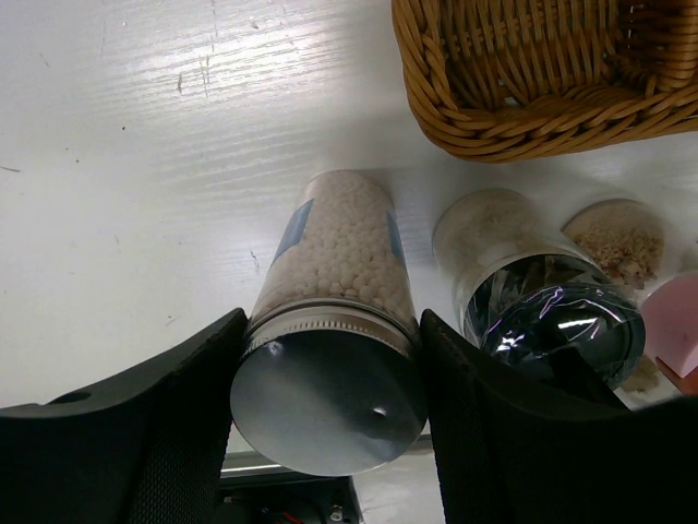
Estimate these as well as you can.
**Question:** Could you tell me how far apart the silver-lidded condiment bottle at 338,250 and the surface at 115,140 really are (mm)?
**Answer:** 168 mm

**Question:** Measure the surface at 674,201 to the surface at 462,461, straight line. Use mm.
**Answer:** 235 mm

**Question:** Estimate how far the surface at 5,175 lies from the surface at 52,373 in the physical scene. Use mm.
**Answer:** 150 mm

